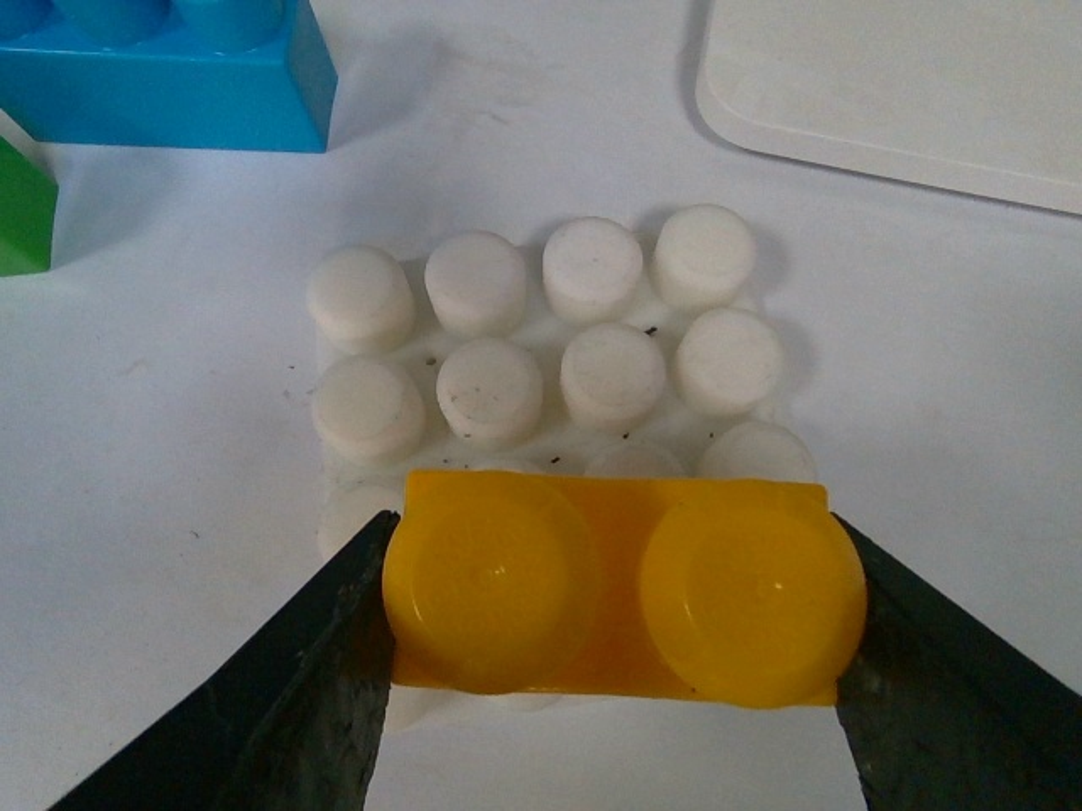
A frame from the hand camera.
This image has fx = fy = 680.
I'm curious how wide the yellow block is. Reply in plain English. For the yellow block, the width is 2.8 cm.
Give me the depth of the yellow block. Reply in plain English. The scene depth at the yellow block is 7.8 cm.
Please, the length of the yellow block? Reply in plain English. Based on the photo, the length of the yellow block is estimated at 5.7 cm.
